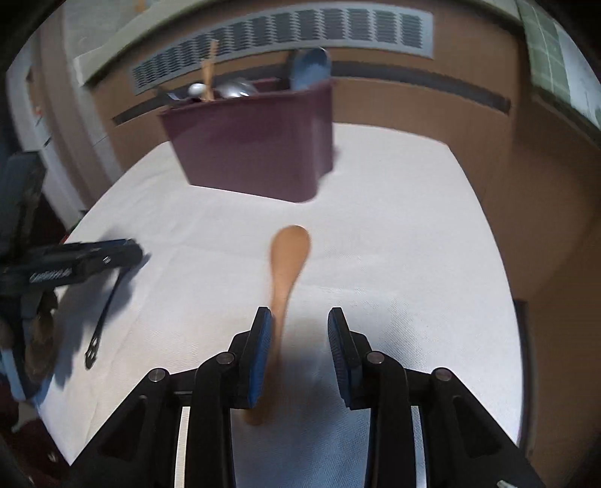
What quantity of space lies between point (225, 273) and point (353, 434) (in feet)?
0.462

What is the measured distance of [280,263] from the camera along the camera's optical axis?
16.9 centimetres

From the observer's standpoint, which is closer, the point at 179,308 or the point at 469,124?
the point at 179,308

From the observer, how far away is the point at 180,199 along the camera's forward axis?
24.9cm

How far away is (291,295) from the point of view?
0.154 m

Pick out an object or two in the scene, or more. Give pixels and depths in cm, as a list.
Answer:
- wooden spoon (287, 263): 16.8 cm

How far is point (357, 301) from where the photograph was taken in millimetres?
146

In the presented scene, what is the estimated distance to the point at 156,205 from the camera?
0.252m

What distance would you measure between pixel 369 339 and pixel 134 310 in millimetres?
183

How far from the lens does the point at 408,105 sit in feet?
0.916

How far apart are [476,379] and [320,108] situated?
24.4 centimetres

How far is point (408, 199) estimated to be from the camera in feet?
0.667

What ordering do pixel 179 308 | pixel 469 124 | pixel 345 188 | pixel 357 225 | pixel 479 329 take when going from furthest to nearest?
pixel 469 124 > pixel 345 188 > pixel 357 225 > pixel 179 308 > pixel 479 329

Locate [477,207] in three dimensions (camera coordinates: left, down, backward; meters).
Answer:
(-0.189, -0.050, -0.189)

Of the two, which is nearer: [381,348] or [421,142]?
[381,348]

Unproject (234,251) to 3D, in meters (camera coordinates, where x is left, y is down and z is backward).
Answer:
(0.053, -0.002, -0.184)

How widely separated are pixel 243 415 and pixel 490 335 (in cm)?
16.8

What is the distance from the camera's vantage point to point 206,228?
0.679ft
